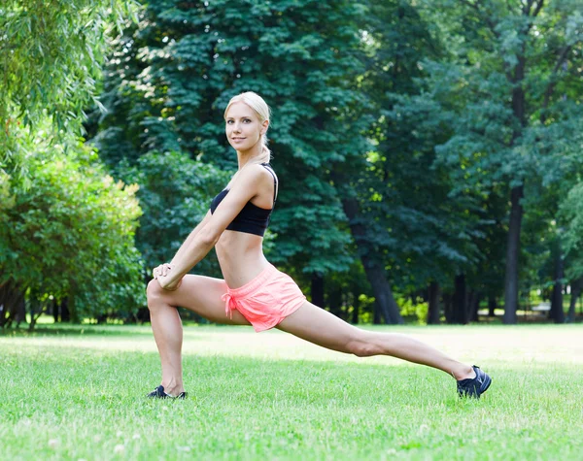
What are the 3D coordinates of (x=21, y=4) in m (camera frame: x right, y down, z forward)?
(-3.36, -2.82, 10.93)

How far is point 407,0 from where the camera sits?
37.6 meters

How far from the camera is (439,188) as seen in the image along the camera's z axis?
38.4 metres

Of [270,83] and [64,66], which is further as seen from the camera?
[270,83]

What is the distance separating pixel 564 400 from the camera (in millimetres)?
6742

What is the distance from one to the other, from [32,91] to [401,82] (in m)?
29.4

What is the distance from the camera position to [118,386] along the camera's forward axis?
24.7 feet

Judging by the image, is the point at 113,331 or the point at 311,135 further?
the point at 311,135

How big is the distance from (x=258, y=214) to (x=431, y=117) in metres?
31.1

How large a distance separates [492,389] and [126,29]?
2896 cm

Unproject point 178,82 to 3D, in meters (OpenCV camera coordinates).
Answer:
(-4.08, -5.36, 31.61)

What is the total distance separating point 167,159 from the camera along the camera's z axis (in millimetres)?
28062

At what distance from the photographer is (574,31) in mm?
34000

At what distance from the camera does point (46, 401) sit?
6262mm

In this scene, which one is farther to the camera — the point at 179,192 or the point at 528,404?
the point at 179,192

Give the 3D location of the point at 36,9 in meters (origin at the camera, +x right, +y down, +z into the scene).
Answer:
(-3.07, -2.66, 10.54)

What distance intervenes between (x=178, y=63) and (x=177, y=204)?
6.71 metres

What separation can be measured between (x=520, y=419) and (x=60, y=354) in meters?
7.81

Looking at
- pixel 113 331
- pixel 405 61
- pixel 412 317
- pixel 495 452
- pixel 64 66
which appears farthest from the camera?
pixel 412 317

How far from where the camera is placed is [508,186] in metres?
38.6

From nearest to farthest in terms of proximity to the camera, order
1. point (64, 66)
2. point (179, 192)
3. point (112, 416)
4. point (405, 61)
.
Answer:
point (112, 416)
point (64, 66)
point (179, 192)
point (405, 61)

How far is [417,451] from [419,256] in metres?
33.6

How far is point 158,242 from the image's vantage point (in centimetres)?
2805
